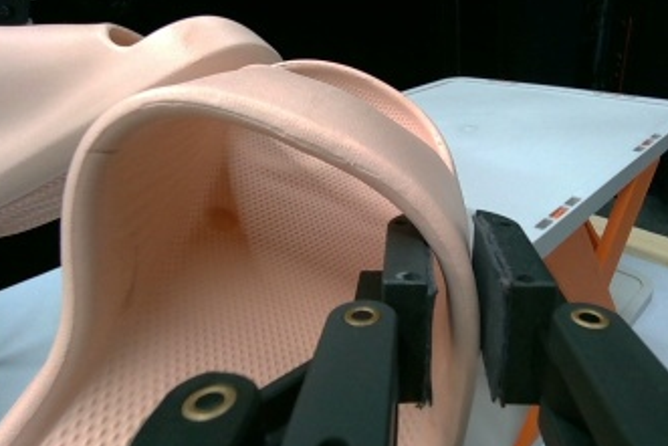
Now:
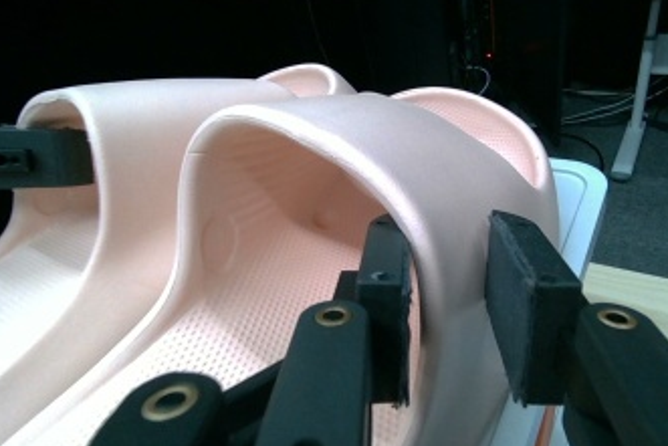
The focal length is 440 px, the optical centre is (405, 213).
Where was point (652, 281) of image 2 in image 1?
out of view
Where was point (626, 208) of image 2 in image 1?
out of view
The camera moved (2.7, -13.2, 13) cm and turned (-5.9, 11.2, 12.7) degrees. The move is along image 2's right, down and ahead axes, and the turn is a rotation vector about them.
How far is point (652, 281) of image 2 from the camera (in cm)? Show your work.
Same point in image 1: out of view, so can't triangulate
Depth ≈ 39.8 cm
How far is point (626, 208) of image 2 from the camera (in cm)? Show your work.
Same point in image 1: out of view, so can't triangulate
Depth ≈ 145.3 cm
